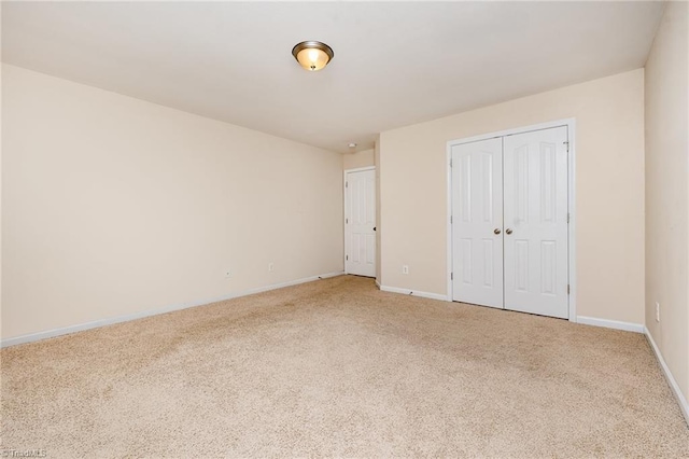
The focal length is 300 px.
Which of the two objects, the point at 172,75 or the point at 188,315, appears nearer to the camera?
the point at 172,75

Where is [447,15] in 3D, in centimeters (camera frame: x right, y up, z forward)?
(71, 147, 206)

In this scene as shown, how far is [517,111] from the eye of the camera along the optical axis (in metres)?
3.50

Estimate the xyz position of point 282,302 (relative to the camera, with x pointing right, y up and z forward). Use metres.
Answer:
(-0.84, -0.99, 4.07)

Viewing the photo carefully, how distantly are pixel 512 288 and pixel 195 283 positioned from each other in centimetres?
401

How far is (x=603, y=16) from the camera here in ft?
6.85

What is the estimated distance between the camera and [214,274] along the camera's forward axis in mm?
4160

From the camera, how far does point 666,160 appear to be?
2041 mm

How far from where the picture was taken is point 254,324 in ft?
10.4

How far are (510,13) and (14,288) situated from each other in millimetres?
4607

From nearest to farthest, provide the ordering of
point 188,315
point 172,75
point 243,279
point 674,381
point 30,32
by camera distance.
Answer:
point 674,381
point 30,32
point 172,75
point 188,315
point 243,279

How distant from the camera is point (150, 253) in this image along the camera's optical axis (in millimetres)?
3562

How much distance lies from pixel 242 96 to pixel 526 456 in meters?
3.76

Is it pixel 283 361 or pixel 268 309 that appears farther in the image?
pixel 268 309

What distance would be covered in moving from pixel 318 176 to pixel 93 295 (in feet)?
12.2

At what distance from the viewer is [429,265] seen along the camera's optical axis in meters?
4.27

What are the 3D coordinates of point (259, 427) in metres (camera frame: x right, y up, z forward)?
(-0.44, -1.04, 1.57)

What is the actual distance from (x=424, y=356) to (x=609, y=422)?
111cm

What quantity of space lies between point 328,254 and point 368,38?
13.5ft

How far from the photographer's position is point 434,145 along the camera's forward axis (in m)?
4.17

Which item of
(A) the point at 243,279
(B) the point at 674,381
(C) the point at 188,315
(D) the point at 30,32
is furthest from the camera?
(A) the point at 243,279

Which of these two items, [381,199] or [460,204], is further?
[381,199]

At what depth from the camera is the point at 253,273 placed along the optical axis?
4.61 meters
